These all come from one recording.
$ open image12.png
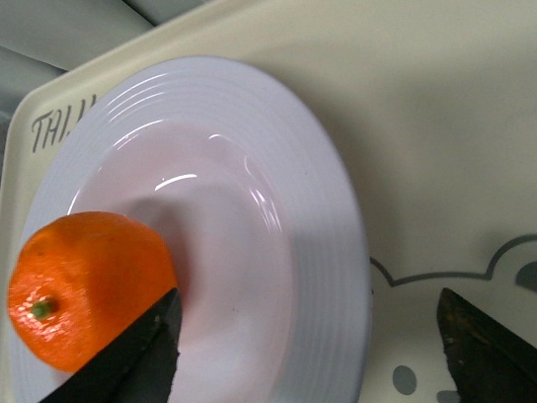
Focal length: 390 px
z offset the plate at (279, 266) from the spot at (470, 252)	4 centimeters
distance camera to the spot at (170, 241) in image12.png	23 centimeters
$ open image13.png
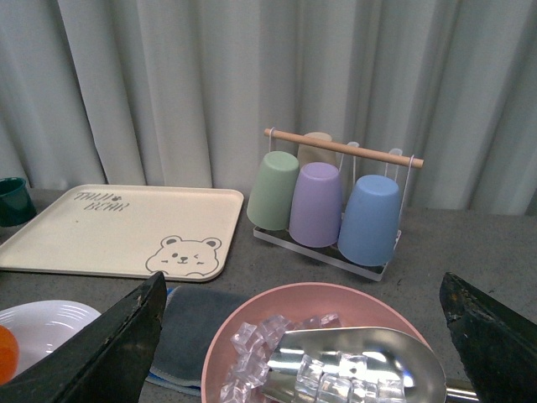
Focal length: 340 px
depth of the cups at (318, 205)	46 centimeters
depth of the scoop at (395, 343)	29 centimeters
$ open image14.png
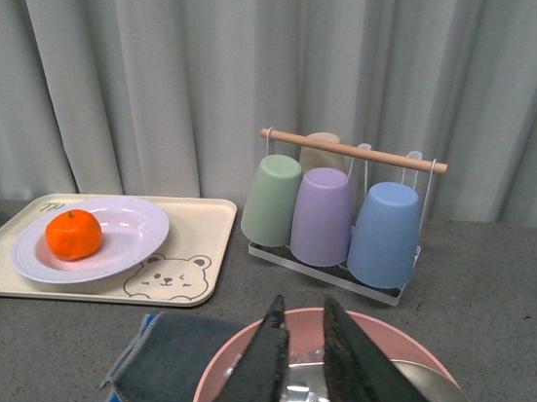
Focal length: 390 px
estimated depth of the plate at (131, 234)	64 centimeters
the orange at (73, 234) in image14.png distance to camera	55 centimeters
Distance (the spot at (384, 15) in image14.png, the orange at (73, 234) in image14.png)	55 centimeters
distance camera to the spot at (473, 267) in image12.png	15 centimeters
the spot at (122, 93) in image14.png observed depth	65 centimeters
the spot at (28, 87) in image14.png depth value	63 centimeters
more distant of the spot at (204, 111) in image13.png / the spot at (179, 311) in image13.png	the spot at (204, 111) in image13.png
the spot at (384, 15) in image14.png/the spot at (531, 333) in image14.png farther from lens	the spot at (384, 15) in image14.png
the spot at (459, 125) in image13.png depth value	62 centimeters
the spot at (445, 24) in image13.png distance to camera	54 centimeters
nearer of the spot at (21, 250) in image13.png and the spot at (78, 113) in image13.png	the spot at (21, 250) in image13.png
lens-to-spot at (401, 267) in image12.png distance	17 centimeters
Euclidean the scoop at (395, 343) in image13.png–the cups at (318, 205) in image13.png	21 centimeters
